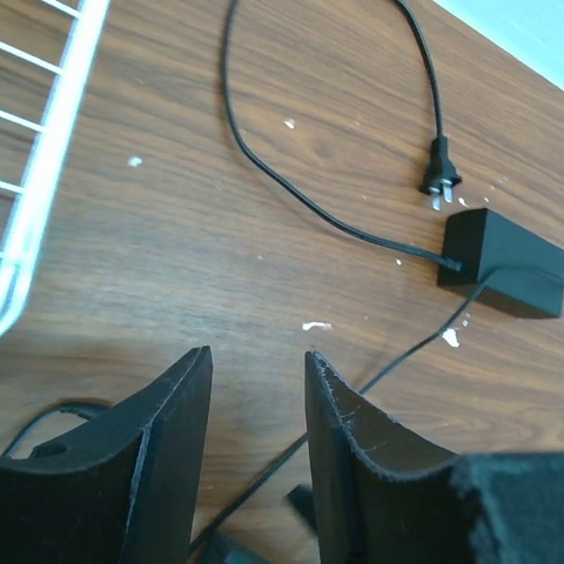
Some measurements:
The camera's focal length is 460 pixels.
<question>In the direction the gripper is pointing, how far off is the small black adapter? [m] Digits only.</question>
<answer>0.156</answer>
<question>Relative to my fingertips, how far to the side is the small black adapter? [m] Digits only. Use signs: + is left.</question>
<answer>-0.152</answer>
